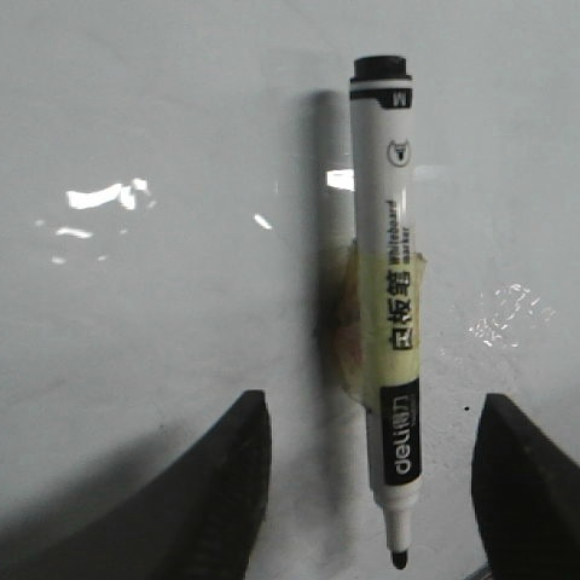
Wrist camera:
I need the offset from my fingertips to the marker at 390,326 along my own left/right, up/down and forward/back axes. In cm, please. 0.4 centimeters right; 0.5 centimeters up; 3.7 centimeters forward
